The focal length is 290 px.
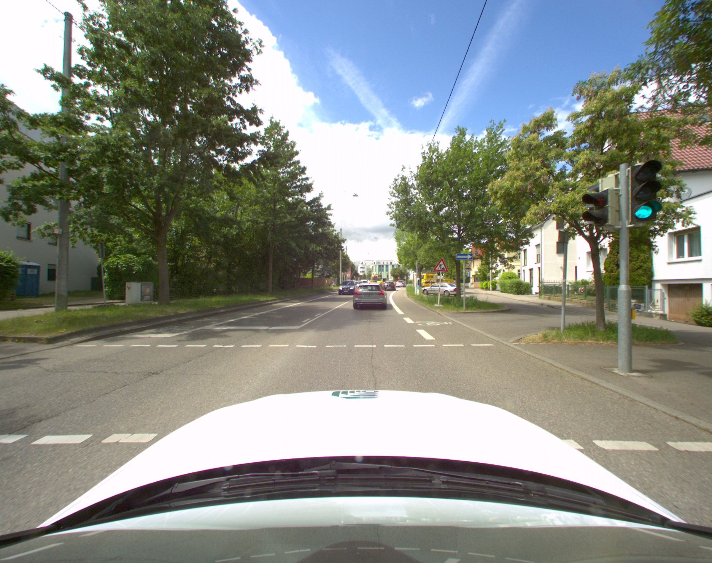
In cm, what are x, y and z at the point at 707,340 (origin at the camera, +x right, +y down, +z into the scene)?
(881, 146, 737)

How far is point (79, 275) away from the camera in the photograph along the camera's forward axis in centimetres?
2457

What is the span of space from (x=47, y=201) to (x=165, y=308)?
537 centimetres

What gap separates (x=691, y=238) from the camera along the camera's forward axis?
15.0 meters

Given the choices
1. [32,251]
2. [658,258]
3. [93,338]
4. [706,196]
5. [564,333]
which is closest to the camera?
[564,333]

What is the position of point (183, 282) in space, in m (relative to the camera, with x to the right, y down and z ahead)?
(-12.82, 0.09, 21.13)

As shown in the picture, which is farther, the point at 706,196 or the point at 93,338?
the point at 706,196

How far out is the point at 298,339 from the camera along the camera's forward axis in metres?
7.64

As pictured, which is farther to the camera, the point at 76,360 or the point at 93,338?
the point at 93,338

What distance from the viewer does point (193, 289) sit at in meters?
21.7

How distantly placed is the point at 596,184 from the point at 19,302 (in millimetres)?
24625

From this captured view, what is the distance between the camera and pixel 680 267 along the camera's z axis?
14949 mm

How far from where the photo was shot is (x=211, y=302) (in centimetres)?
1578

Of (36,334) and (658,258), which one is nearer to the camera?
(36,334)

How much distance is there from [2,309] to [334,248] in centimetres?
2885

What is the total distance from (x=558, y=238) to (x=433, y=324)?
4.45 meters

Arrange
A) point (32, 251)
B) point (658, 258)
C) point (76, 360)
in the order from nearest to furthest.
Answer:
point (76, 360)
point (658, 258)
point (32, 251)

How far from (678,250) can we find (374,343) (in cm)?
1907

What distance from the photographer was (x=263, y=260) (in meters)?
31.2

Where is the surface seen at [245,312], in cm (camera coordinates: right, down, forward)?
(-564, 157, 1458)

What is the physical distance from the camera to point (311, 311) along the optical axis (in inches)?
592

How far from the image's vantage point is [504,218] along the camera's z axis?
31.9ft

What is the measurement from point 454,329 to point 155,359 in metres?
7.92
